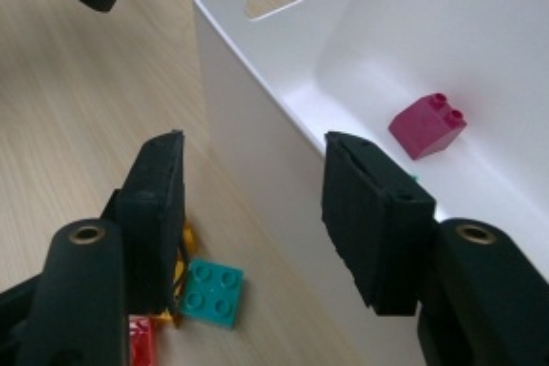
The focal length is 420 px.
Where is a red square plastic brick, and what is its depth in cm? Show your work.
Position in the image: (427, 124)
Edge pixels: (403, 145), (450, 109)
Size in pixels = sqrt((450 - 403)^2 + (145 - 109)^2) = 59 px
Physical size: about 3.9 cm
Distance from the camera = focal length * physical size / size in pixels = 420 * 3.9 / 59 = 27.8 cm
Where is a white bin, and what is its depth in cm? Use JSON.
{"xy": [469, 10], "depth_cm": 26.0}
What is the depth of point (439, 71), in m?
0.300
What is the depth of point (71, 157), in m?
0.313
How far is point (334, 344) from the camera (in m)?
0.238
